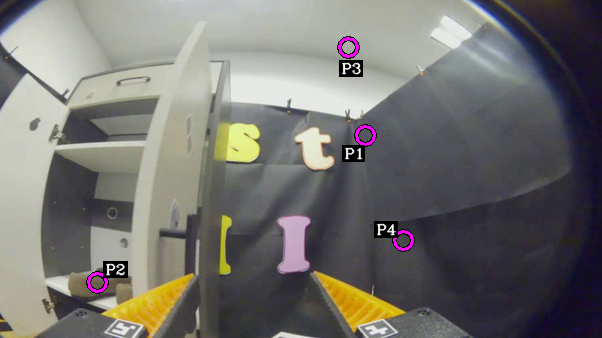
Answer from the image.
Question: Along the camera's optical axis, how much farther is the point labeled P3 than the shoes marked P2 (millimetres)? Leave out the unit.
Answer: 1730

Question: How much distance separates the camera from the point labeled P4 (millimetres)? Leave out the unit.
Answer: 818

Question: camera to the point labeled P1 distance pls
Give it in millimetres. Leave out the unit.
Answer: 1182

